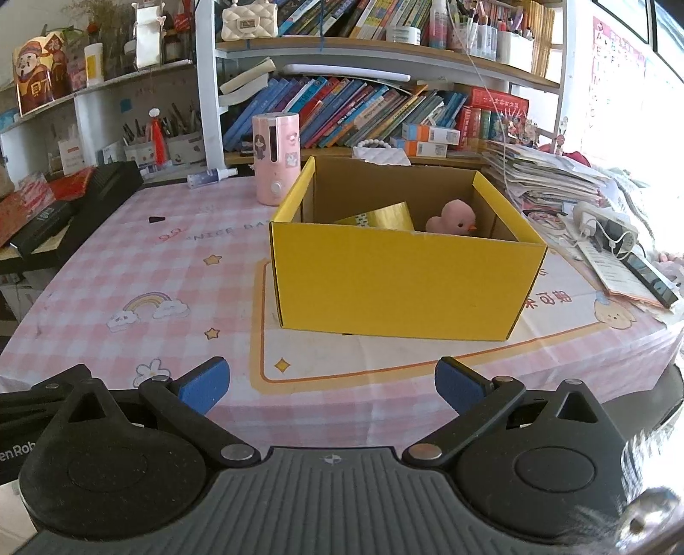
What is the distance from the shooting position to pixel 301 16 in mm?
541

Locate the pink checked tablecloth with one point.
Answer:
[170, 265]

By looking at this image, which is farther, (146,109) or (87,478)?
(146,109)

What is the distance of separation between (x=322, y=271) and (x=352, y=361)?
0.287 ft

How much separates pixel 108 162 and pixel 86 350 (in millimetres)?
747

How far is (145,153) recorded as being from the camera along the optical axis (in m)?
0.765

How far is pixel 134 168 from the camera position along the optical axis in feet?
2.198

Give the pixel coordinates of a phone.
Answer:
[650,273]

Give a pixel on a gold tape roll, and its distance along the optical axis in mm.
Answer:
(390, 217), 324 mm

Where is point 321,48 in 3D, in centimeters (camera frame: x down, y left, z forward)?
(-54.1, 1.9, 59.2)

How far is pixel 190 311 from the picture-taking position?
0.332 m

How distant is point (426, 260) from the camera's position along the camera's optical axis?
0.249 metres

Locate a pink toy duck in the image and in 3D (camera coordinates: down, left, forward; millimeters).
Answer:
(454, 219), at (-80, -155, 371)

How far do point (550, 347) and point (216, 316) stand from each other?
371 millimetres

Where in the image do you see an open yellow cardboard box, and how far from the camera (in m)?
(402, 285), 0.267 m

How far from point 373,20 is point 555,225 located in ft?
2.071

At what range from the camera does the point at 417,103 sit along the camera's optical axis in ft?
2.333

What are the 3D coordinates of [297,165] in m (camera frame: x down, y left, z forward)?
(-0.209, 0.057, 0.541)

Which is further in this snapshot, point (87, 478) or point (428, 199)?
point (428, 199)

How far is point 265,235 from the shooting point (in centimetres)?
47.0

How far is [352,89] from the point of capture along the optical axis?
2.243ft

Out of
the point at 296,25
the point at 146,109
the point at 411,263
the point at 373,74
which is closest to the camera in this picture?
the point at 411,263
